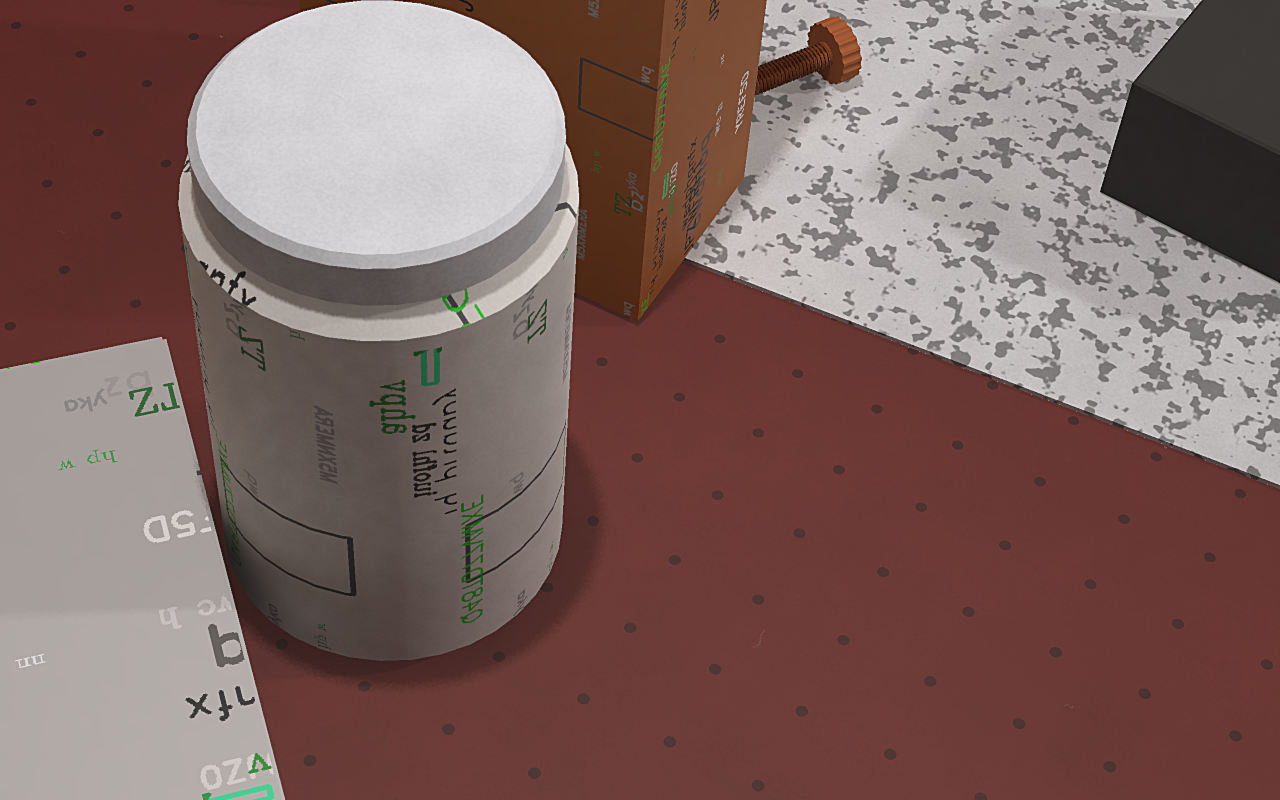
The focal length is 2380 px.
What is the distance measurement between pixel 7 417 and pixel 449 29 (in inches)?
6.20

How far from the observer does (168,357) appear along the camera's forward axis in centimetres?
59.5

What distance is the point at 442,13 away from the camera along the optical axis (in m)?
0.51

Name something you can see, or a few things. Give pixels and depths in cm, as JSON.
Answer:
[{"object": "jar", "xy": [384, 322], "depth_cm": 47.9}]

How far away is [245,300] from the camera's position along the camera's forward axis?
48.3cm

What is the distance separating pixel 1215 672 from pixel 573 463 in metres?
0.17

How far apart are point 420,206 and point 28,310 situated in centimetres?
20.6

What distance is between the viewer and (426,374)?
0.49 meters

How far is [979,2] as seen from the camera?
0.74m

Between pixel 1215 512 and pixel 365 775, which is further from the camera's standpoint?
pixel 1215 512

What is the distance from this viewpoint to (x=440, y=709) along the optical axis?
1.874ft

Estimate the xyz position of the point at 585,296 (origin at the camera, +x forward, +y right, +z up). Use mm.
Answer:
(652, -15, 28)

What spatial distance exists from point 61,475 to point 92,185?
0.13 metres

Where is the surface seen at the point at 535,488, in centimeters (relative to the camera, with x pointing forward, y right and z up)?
(54.9, -2.4, -2.0)

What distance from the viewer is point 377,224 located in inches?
18.57

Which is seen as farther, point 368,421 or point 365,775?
point 365,775

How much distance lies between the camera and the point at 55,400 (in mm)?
583

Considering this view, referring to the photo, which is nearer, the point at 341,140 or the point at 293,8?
the point at 341,140
